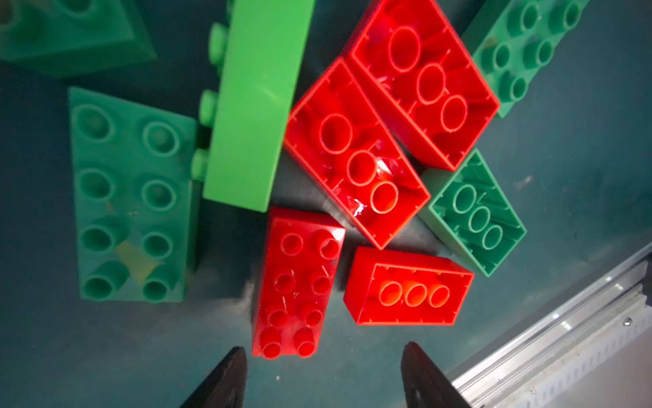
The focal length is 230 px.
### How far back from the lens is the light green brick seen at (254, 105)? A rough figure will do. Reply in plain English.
The light green brick seen at (254, 105) sits 7 centimetres from the camera.

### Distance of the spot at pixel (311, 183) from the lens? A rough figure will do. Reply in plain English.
Measured from the camera, the spot at pixel (311, 183) is 11 centimetres away.

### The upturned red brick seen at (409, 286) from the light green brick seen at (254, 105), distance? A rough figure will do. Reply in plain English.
The real-world distance between the upturned red brick seen at (409, 286) and the light green brick seen at (254, 105) is approximately 10 centimetres.

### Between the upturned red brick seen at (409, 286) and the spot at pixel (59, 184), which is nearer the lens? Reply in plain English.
Of the spot at pixel (59, 184) and the upturned red brick seen at (409, 286), the camera is closer to the spot at pixel (59, 184).

